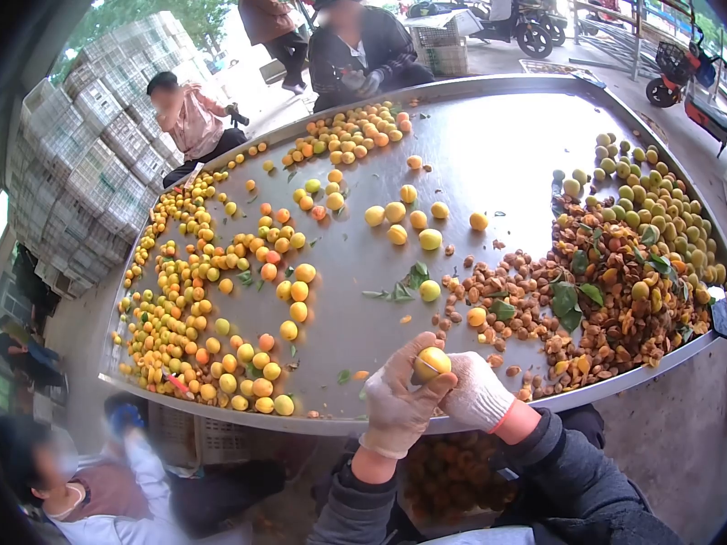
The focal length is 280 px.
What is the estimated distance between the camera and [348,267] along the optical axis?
23.56 inches

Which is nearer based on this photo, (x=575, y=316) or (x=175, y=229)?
(x=575, y=316)

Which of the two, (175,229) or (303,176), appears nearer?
(303,176)

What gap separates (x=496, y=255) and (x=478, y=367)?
11.16 inches

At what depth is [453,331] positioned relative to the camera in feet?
1.523

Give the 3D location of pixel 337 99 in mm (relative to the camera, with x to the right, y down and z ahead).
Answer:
(-109, -669, 931)

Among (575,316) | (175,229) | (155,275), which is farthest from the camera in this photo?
(175,229)

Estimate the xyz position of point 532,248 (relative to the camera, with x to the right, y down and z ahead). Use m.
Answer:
(0.336, -0.050, 0.484)

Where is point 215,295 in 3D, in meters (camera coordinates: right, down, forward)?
(-0.403, 0.061, 0.686)

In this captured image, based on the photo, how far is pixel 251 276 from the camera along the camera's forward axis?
2.236 feet

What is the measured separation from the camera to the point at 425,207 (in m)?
0.628

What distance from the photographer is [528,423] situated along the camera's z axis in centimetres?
23.7

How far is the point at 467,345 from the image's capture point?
1.447 feet

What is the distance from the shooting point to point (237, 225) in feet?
2.702

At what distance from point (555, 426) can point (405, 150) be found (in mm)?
738

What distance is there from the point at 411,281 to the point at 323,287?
19.0 cm

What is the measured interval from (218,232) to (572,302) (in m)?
0.973

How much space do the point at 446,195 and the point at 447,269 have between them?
0.671 feet

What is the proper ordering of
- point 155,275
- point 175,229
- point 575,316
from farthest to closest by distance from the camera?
point 175,229 > point 155,275 > point 575,316

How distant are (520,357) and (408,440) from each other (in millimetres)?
268

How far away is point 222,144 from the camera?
1379 mm

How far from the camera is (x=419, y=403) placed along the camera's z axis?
249 millimetres

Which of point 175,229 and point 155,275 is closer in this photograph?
point 155,275
